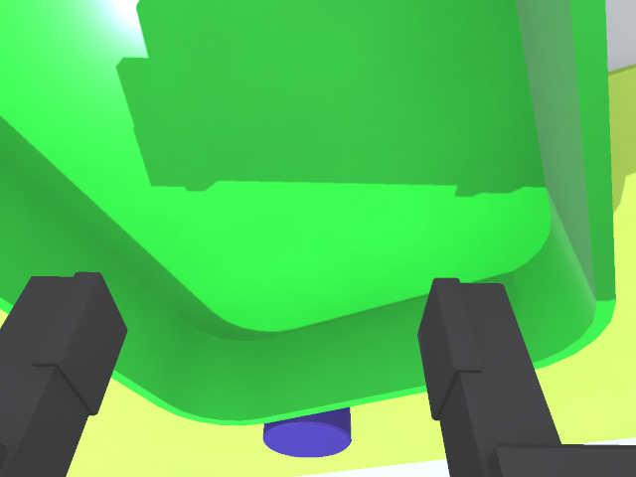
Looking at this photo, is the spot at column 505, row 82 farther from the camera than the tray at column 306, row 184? No
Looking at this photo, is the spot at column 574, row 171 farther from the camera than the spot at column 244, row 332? No
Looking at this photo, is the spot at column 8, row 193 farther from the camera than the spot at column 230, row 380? No
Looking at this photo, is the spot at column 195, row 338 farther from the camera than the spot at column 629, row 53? Yes
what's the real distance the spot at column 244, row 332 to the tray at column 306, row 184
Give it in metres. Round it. 0.08
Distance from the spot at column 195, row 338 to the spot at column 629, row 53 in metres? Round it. 0.16
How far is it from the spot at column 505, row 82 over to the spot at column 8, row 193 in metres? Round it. 0.13
